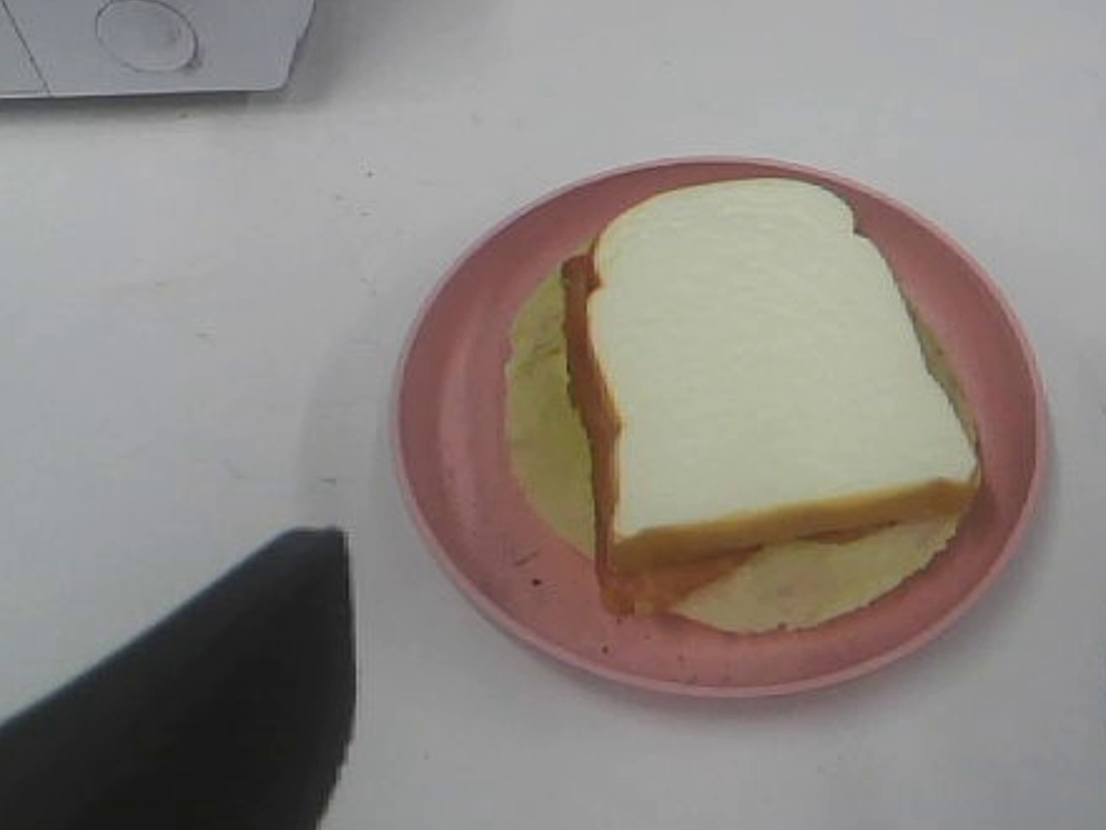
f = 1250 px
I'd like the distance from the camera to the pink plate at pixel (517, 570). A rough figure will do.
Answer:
38 centimeters
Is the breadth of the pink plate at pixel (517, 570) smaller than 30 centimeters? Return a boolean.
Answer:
True
